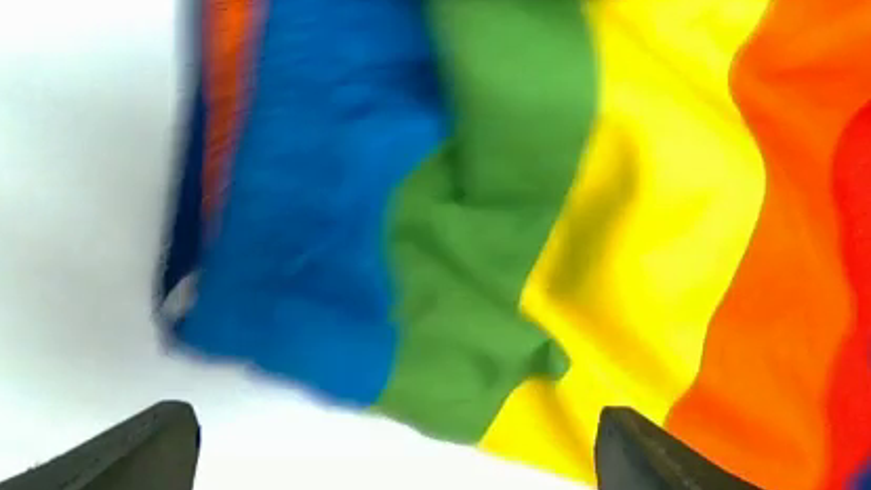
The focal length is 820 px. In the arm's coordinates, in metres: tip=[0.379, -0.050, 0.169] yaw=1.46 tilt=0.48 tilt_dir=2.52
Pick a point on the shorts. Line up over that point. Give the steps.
Shorts: pixel (649, 175)
Spot straight below the gripper: (323, 220)
Error right in the picture ≈ 0.096 m
Error up in the picture ≈ 0.012 m
Picture right, in the arm's axes = (cos(yaw), sin(yaw)) = (cos(1.46), sin(1.46)) = (0.111, 0.994)
Picture up, in the arm's axes = (-sin(yaw), cos(yaw)) = (-0.994, 0.111)
Move = error right * picture right + error up * picture up = 0.096 * (0.111, 0.994) + 0.012 * (-0.994, 0.111) = (-0.001, 0.097) m
Target = tip + move = (0.379, -0.050) + (-0.001, 0.097) = (0.378, 0.047) m
Distance to move = sqrt((-0.001)^2 + 0.097^2) = 0.097 m
Lined up before moving (within 0.02 m)? 0.097 >= 0.02, so no
